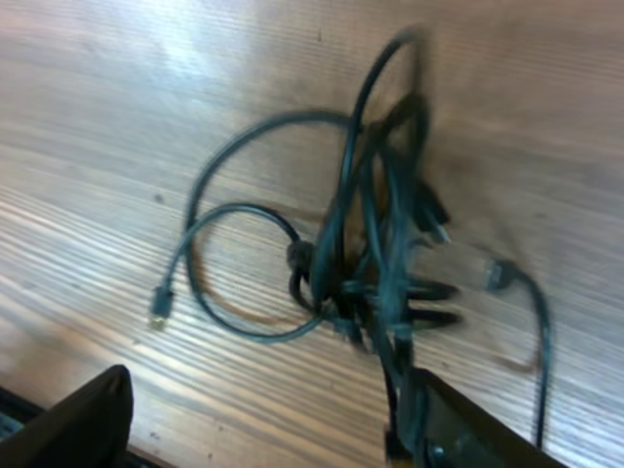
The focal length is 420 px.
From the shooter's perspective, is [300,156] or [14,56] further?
[14,56]

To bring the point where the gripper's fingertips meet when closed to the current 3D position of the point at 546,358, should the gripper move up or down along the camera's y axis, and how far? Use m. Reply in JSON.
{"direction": "down", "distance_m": 0.038}

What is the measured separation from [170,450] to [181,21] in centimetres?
35.4

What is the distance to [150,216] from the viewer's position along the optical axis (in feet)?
0.99

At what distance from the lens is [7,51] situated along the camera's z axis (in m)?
0.29

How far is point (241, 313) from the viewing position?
30.7 cm

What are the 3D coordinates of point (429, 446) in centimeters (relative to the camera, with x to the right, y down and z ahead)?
(2.3, 4.2, 8.5)

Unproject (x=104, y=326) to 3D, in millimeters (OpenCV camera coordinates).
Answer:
(-179, 80, 348)

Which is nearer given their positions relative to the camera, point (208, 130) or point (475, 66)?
point (475, 66)

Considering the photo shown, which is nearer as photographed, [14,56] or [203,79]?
[203,79]

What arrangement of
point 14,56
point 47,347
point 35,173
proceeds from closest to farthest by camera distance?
point 14,56 → point 35,173 → point 47,347

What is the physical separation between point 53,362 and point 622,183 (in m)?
0.46

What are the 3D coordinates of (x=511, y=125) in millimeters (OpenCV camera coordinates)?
(102, -56, 228)

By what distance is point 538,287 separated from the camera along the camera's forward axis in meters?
0.25

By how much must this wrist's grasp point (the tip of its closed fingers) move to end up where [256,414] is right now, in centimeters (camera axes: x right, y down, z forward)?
(-3.5, 10.8, 23.7)

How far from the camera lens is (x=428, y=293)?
266 mm

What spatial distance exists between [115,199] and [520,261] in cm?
27.4

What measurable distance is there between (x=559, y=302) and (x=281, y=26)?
22.1cm

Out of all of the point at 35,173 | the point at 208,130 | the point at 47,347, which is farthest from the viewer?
the point at 47,347

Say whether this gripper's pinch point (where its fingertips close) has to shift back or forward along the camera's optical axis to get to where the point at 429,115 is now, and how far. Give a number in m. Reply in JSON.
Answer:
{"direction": "forward", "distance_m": 0.141}

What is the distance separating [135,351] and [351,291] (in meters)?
0.20

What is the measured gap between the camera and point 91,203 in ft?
1.02

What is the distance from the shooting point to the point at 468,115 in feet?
0.76

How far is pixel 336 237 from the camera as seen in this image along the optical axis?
0.26 metres

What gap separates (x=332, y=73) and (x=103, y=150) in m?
0.17

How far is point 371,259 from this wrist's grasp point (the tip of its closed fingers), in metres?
0.17

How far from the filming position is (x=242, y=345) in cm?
31.5
